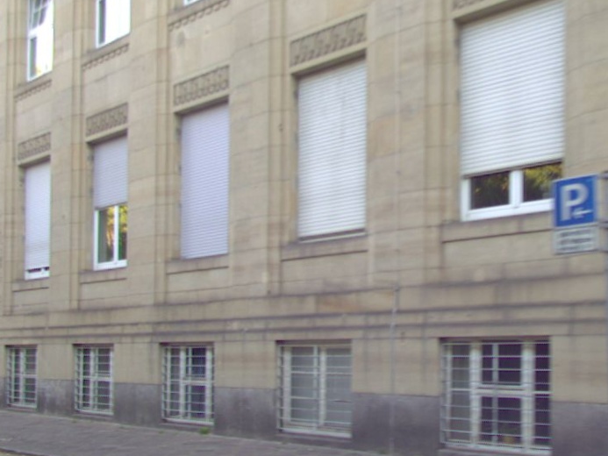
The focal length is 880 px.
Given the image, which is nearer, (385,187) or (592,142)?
(592,142)

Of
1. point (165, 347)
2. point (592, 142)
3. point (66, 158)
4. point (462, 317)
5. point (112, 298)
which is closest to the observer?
point (592, 142)

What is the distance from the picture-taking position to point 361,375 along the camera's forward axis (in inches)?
477

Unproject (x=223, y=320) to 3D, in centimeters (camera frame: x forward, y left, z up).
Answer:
(1475, 134, -151)

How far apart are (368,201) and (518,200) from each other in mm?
2427

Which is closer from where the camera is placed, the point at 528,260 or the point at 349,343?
the point at 528,260

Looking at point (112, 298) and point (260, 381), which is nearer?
point (260, 381)

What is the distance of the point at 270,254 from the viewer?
14089 millimetres

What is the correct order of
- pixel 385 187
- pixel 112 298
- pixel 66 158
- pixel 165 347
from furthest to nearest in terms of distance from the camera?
1. pixel 66 158
2. pixel 112 298
3. pixel 165 347
4. pixel 385 187

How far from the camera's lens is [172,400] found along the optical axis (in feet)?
52.9

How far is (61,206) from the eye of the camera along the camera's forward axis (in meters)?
19.4

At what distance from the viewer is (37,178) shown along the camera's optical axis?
21269 millimetres

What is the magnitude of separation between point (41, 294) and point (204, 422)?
684 centimetres

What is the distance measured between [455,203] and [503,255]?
1.09 metres

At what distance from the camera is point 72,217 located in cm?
1910

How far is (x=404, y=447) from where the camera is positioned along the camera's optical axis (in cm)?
1134

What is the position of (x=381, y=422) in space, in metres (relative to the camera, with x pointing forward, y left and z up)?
(11.73, -1.06, -2.58)

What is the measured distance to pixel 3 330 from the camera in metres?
21.1

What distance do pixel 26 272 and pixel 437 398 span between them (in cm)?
1316

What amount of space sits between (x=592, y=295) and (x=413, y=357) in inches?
105

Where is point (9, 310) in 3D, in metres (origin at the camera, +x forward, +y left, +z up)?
(21.19, 6.97, -1.95)

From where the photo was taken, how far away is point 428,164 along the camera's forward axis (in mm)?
11801

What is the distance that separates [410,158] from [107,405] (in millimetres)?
8731
